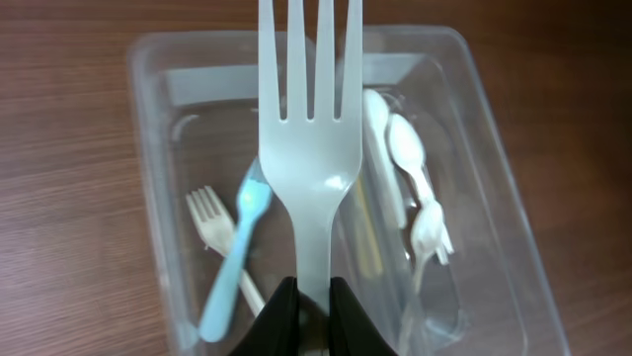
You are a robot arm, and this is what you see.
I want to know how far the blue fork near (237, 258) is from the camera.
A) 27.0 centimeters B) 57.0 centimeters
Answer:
A
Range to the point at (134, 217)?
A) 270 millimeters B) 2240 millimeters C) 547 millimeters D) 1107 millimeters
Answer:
A
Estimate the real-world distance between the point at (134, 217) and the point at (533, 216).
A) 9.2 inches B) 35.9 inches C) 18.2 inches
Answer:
C
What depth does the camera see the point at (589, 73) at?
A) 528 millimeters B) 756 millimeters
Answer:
A
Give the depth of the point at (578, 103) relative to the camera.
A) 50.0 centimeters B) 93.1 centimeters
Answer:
A
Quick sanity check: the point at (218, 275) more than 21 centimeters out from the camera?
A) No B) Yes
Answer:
B
